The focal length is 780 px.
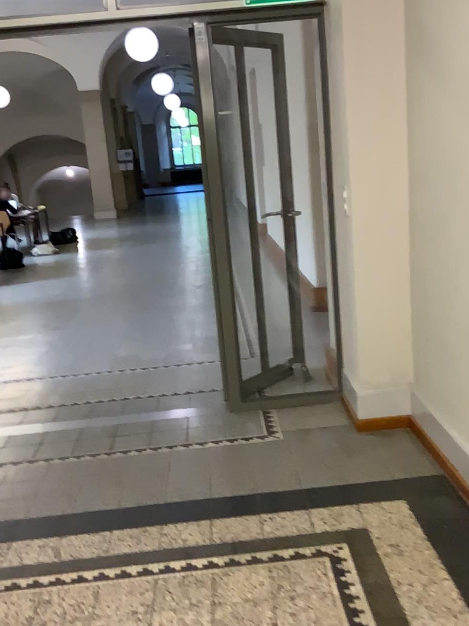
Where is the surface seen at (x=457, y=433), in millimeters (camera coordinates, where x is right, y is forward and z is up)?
(943, 3278, -509)

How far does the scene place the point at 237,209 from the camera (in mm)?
4313

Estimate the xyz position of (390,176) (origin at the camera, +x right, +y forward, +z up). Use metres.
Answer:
(0.76, 3.78, 0.66)

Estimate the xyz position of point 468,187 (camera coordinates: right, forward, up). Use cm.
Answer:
(87, 290, 47)

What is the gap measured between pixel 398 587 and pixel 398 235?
1.85 meters

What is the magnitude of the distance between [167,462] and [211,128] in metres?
1.77

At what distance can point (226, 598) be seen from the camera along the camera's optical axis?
259 centimetres

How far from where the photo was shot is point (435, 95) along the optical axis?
3.21 metres

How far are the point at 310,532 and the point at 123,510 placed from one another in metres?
0.83

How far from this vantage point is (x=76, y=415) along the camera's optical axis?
4.57 meters

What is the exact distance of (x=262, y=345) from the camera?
4.83 metres

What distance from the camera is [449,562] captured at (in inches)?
105

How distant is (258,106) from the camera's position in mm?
4188

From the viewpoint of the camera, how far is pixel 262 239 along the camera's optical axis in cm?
437

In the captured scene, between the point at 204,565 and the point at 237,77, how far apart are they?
2.52 metres

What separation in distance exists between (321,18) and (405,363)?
1.84 m

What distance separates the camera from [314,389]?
4.59 m
